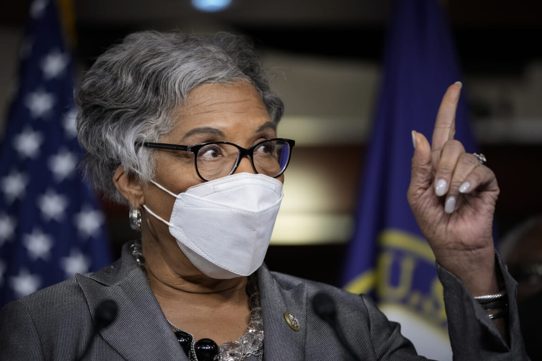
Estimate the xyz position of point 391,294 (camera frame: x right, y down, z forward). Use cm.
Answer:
(59, 56, 308)

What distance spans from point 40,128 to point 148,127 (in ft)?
6.39

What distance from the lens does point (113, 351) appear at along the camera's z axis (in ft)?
5.06

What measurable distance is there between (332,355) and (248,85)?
0.81m

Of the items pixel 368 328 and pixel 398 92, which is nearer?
pixel 368 328

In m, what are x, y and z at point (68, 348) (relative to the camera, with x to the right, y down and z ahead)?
(-0.49, 0.41, 1.52)

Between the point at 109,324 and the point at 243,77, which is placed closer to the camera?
the point at 109,324

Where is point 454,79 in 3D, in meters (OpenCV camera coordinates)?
(1.00, -0.55, 3.43)

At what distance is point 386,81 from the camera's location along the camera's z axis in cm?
350

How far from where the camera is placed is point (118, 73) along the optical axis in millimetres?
1824

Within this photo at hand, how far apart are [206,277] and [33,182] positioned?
77.3 inches

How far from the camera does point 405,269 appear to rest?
122 inches

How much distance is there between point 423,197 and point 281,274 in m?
0.60

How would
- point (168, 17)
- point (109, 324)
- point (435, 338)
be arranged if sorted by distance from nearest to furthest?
point (109, 324) → point (435, 338) → point (168, 17)

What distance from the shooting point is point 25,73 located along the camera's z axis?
138 inches

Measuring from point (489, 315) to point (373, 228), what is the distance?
181cm

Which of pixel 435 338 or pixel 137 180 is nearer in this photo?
pixel 137 180

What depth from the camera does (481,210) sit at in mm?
1526

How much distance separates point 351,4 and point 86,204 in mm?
2578

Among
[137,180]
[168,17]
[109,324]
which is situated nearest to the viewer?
[109,324]

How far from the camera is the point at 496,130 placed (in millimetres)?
5228

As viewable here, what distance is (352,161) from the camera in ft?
17.2

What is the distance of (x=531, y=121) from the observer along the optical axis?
5.33 m
